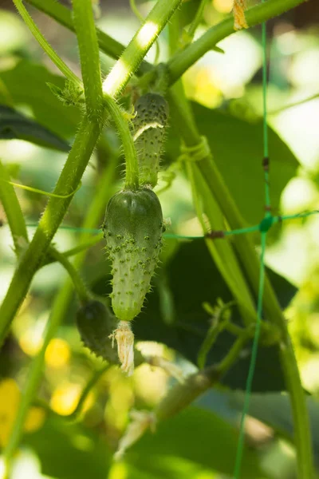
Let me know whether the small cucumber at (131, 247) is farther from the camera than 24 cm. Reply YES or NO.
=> YES.
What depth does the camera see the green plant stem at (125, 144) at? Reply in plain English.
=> 39.3 cm or so.
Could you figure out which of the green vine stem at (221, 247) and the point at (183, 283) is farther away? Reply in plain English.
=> The point at (183, 283), it's more distant.
